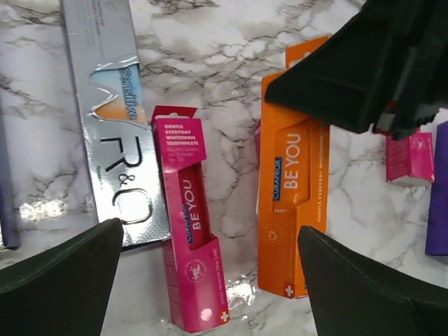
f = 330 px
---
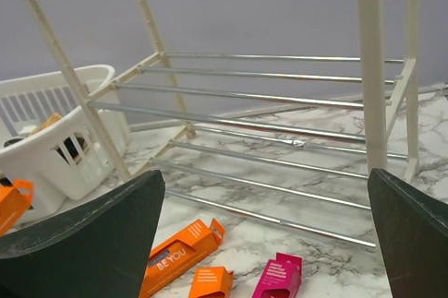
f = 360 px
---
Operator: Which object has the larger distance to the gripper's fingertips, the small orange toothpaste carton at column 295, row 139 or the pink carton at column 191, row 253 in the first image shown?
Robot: the small orange toothpaste carton
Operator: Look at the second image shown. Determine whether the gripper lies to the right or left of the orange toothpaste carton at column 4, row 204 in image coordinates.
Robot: right
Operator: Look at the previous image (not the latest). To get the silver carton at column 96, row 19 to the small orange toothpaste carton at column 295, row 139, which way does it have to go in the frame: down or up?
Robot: down
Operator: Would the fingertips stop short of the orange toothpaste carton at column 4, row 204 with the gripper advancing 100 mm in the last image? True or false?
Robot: false
